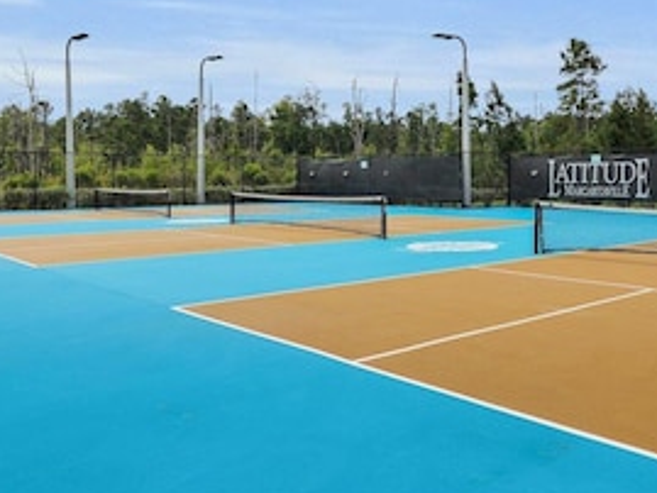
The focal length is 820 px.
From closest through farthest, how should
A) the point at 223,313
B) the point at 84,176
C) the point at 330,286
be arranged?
the point at 223,313, the point at 330,286, the point at 84,176

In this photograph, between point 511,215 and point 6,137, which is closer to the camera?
point 511,215

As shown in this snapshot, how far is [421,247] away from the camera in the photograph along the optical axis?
16344 mm

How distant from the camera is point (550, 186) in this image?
26.8m

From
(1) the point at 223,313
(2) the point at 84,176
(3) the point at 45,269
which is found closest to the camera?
(1) the point at 223,313

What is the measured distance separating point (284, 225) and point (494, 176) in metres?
13.1

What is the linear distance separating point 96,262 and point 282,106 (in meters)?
49.2

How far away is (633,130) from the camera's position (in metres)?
43.6

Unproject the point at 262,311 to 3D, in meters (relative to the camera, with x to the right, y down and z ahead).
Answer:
(-0.71, 0.71, 9.67)

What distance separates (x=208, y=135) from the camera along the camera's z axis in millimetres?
67619

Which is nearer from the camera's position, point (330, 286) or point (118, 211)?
point (330, 286)

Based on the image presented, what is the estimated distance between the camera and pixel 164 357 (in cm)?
755

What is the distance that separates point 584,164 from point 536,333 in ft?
61.3

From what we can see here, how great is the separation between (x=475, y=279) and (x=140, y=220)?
53.5ft

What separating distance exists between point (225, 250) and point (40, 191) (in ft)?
66.1

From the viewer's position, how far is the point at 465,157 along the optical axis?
28459mm

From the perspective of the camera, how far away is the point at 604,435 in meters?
4.90

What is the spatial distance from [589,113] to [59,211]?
33619mm

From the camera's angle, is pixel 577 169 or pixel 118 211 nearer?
pixel 577 169

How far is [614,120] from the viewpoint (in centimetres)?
4419

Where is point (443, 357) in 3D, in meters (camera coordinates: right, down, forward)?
(1.00, 0.95, 7.13)

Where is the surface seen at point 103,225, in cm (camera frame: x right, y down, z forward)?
(-613, -65, 2422)

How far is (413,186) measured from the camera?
3192 centimetres
